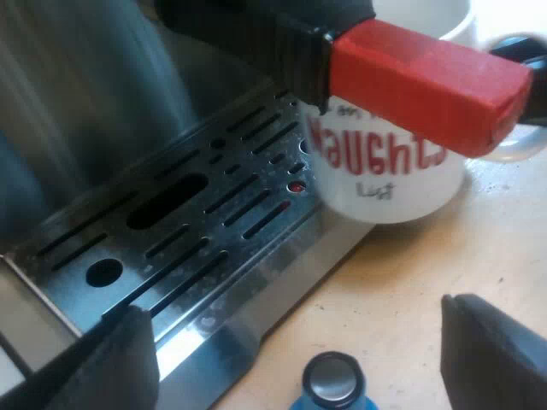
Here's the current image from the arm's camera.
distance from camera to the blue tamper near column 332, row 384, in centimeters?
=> 20.1 cm
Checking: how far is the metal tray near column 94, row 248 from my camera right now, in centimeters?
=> 27.6 cm
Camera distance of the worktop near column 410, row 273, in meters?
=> 0.315 m
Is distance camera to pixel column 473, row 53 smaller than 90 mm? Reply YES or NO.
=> NO
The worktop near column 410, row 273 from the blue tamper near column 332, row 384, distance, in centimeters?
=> 13.2 cm
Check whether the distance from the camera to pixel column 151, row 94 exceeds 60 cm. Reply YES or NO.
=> NO
